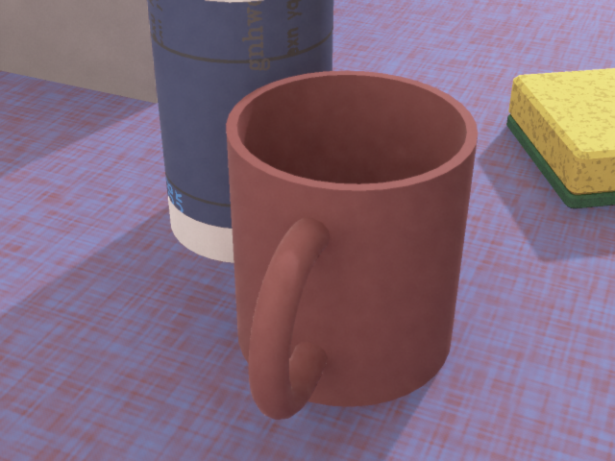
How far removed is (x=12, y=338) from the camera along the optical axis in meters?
0.282

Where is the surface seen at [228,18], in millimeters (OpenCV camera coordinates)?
(-24, -63, 263)

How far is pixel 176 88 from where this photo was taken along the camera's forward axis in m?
0.285

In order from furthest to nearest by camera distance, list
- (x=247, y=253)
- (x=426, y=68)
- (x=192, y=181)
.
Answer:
(x=426, y=68) → (x=192, y=181) → (x=247, y=253)

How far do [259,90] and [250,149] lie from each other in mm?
18

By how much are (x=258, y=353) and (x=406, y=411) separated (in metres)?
0.071

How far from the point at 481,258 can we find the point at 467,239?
0.041 ft

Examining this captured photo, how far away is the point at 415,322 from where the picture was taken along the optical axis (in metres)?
0.246

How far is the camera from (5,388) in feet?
0.867

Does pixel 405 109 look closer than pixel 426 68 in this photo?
Yes

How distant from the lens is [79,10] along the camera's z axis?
40.8cm

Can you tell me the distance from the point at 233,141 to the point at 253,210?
0.019 metres

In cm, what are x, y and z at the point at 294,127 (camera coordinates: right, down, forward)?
(-0.4, -3.2, 27.5)

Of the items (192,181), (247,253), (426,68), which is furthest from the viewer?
(426,68)

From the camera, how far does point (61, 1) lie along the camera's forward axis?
1.343 ft

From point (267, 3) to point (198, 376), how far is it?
0.376ft

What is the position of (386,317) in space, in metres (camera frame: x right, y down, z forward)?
(0.022, 0.024, 0.241)

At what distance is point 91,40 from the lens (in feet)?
1.360

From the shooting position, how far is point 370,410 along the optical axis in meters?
0.257

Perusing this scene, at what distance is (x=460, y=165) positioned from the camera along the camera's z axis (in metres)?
0.227

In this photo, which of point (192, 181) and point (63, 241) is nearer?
point (192, 181)

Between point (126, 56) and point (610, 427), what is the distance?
10.70 inches
